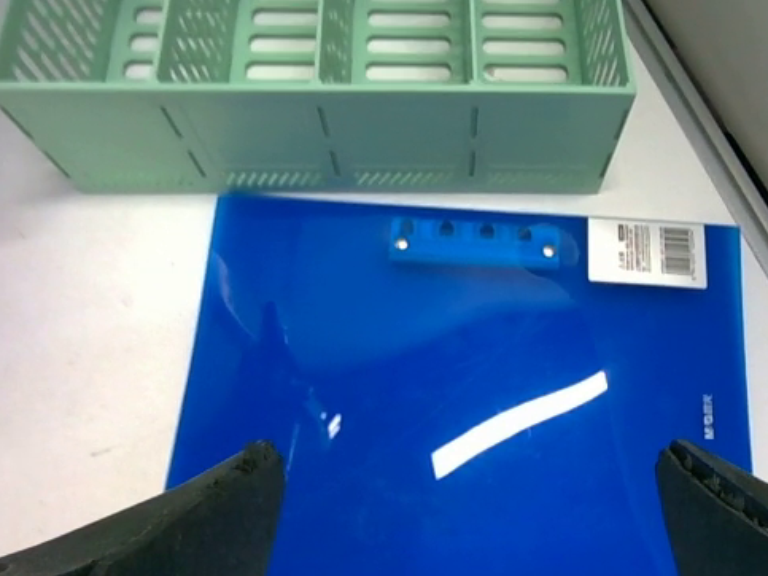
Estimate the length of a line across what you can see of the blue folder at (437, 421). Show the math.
True size ≈ 30.9 cm
Endpoints: (183, 405), (748, 442)
Size in pixels = √((748 − 183)² + (442 − 405)²) = 566 px
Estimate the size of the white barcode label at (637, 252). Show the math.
True size ≈ 7.0 cm
Endpoints: (588, 249), (704, 257)
Size in pixels = √((704 − 588)² + (257 − 249)²) = 116 px
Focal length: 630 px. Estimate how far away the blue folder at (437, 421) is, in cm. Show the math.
Depth = focal length × true size / size in pixels = 630 × 30.9 / 566 = 34.4 cm
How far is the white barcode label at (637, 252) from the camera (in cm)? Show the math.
Depth = focal length × true size / size in pixels = 630 × 7.0 / 116 = 38.0 cm
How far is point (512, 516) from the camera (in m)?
0.33
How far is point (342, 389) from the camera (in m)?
0.34
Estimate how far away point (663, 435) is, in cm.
34.3
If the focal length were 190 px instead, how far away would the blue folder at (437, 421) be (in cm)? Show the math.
Depth = focal length × true size / size in pixels = 190 × 30.9 / 566 = 10.4 cm
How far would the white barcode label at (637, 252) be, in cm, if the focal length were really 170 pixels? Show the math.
Depth = focal length × true size / size in pixels = 170 × 7.0 / 116 = 10.3 cm
